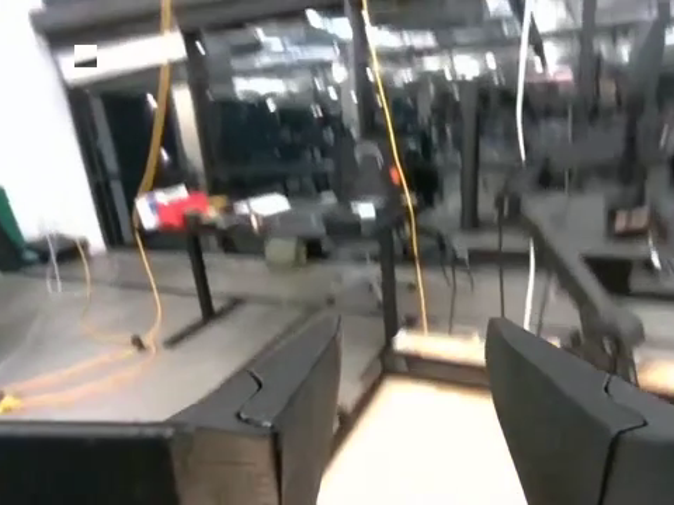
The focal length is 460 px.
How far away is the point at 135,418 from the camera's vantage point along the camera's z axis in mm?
2282

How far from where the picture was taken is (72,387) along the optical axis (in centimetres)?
260.3

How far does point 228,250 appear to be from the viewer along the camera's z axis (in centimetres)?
465.8

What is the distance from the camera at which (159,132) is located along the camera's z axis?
4.432m

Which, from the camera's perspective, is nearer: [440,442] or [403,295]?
[440,442]

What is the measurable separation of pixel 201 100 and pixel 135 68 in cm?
78.4

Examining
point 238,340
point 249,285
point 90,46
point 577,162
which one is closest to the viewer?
point 577,162

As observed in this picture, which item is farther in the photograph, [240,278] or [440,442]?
[240,278]

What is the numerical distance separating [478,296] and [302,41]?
8.029 feet

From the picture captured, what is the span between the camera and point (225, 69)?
4037 mm

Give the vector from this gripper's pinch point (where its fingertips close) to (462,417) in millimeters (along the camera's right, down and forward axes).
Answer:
(188, 250, 618)

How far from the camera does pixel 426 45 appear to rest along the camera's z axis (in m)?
3.383

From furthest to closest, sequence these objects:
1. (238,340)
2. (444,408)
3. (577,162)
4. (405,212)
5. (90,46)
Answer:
(90,46) → (238,340) → (405,212) → (444,408) → (577,162)

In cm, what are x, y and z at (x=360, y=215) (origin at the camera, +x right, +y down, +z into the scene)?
(12.5, -19.5, 239.1)

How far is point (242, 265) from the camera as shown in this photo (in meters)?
4.440

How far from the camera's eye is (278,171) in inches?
161.74

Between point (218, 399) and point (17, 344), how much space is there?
3845 millimetres

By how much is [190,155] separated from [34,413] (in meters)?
2.655

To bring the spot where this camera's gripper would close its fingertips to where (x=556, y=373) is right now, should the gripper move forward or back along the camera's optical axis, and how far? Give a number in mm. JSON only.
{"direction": "back", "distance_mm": 35}

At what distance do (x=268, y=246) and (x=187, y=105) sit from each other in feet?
4.891

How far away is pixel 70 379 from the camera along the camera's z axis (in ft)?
8.877

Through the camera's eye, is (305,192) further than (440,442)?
Yes

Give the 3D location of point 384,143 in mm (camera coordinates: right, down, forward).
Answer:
(352, -806, 3359)

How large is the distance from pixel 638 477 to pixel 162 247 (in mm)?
5324

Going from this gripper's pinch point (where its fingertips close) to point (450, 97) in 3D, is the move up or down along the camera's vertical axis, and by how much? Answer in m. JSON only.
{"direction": "up", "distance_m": 1.209}

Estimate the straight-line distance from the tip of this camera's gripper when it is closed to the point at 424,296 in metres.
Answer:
3.132

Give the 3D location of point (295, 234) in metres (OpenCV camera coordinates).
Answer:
(-0.207, -0.089, 2.348)
